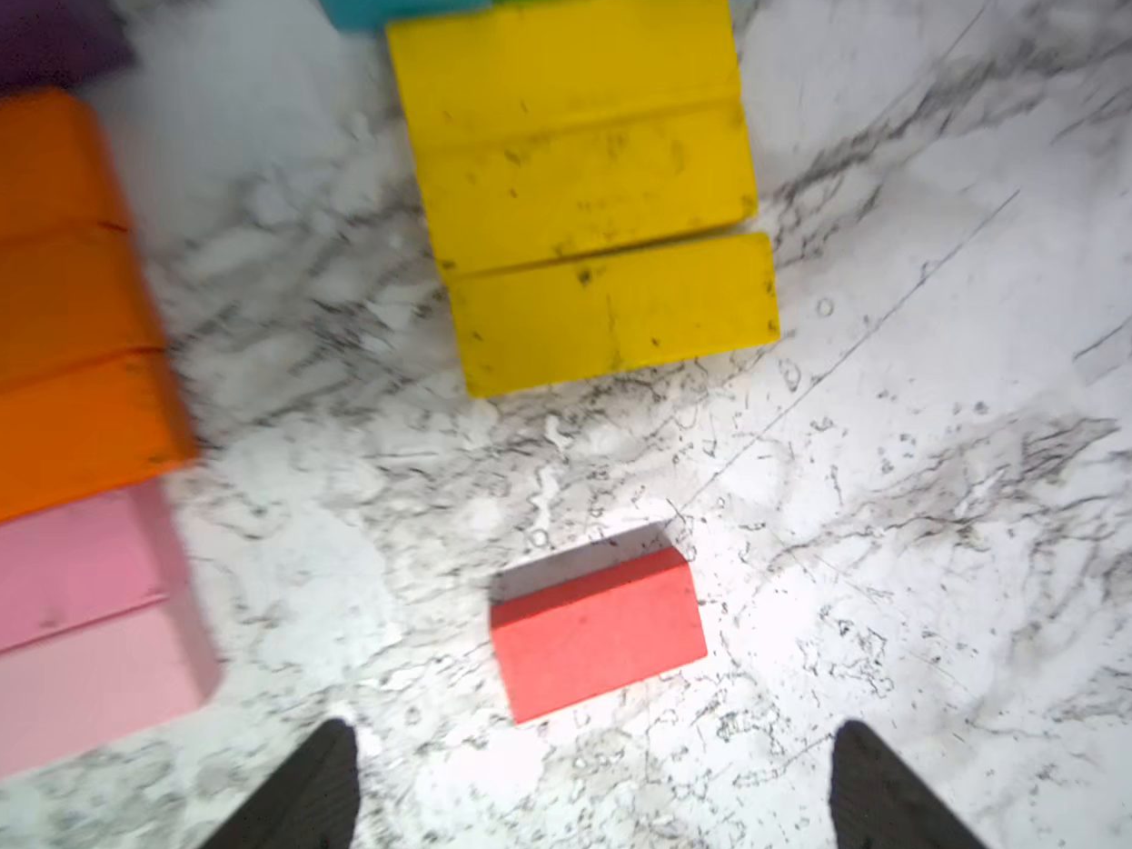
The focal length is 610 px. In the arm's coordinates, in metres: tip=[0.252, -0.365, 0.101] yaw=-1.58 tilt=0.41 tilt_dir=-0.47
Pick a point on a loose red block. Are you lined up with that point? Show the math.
Loose red block: pixel (596, 632)
Where the gripper would land: (523, 555)
Offset right in the image ≈ 0.019 m
Offset up in the image ≈ -0.019 m
Image right, in the arm's axes = (cos(yaw), sin(yaw)) = (cos(-1.58), sin(-1.58)) = (-0.009, -1.000)
Image up, in the arm's axes = (-sin(yaw), cos(yaw)) = (1.000, -0.009)
Move = offset right × image right + offset up × image up = 0.019 × (-0.009, -1.000) + (-0.019) × (1.000, -0.009) = (-0.019, -0.019) m
Target = tip + move = (0.252, -0.365) + (-0.019, -0.019) = (0.233, -0.384) m
Length of the move = √((-0.019)² + (-0.019)²) = 0.027 m
Lined up (within 0.02 m)? 0.027 ≥ 0.02, so no
